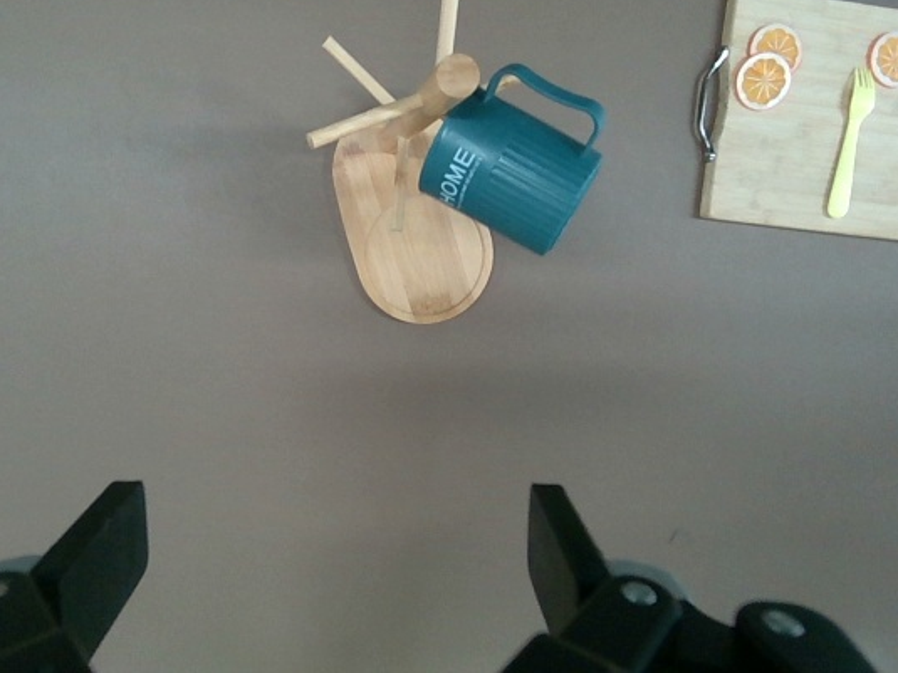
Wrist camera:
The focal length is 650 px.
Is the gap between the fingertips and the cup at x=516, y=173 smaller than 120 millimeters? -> no
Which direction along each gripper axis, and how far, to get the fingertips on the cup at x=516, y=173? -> 95 millimeters right, 105 millimeters up, 247 millimeters forward
